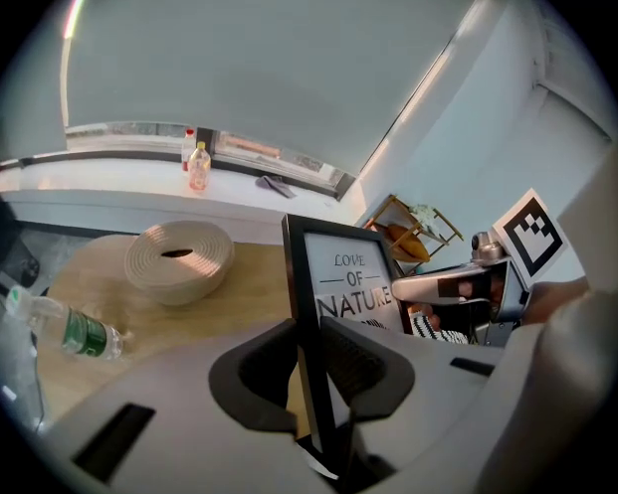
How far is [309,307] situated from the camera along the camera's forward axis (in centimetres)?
11.2

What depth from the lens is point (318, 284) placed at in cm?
12.4

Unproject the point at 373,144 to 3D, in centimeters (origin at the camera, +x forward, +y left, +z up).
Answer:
(82.1, -42.1, 66.9)

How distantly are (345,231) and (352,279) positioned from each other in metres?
0.050

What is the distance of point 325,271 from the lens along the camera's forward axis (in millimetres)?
130

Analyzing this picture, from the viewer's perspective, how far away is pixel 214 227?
33.5 centimetres

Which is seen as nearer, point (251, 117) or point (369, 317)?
point (369, 317)

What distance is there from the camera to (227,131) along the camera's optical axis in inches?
22.66

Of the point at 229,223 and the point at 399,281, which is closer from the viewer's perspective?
the point at 399,281

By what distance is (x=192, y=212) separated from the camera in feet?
2.022

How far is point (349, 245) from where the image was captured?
0.151 meters

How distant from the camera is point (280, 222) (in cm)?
85.0

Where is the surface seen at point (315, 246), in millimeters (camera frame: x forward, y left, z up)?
(135, -6, 1)

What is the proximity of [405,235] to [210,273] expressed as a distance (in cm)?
101.4

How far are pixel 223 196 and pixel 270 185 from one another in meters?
0.302

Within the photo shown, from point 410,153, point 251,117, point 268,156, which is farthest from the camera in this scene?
point 268,156

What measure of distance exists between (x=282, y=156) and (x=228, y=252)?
965 mm

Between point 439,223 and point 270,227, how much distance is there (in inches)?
63.60

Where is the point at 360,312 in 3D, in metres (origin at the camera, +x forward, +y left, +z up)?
(0.130, -0.048, -0.061)

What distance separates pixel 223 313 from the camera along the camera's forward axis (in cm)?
31.7

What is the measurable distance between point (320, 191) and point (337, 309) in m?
1.143

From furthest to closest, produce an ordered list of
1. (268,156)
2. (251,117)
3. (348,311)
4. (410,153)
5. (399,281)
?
(268,156) → (410,153) → (251,117) → (399,281) → (348,311)
